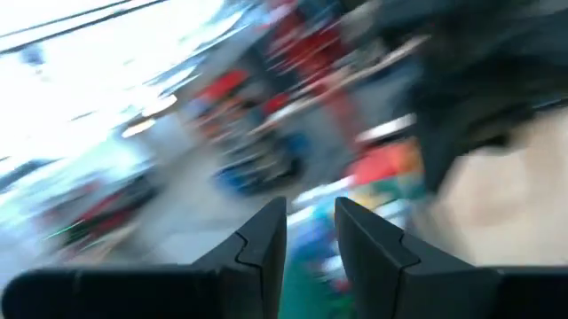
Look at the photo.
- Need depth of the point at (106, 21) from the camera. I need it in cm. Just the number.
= 343.4
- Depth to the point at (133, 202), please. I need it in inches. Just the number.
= 157.8
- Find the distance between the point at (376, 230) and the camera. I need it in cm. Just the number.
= 7.6
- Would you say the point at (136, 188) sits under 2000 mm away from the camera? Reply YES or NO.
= NO
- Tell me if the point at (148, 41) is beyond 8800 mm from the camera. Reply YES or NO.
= NO
